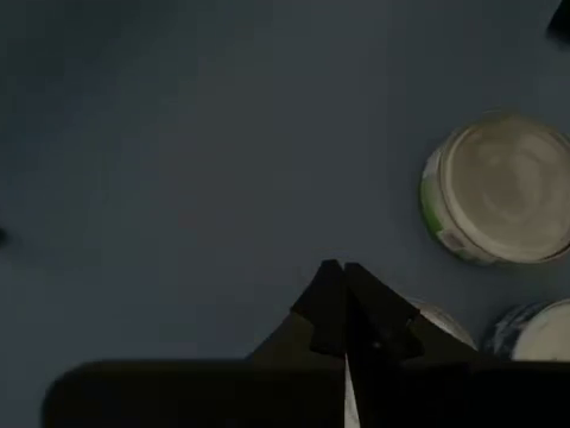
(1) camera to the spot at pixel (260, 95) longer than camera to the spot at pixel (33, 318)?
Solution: yes
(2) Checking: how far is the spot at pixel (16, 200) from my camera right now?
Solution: ~227 millimetres
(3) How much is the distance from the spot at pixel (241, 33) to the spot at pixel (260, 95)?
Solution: ~47 millimetres
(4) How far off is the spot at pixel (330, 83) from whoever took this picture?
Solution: ~250 millimetres
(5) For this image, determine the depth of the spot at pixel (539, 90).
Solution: ~253 millimetres
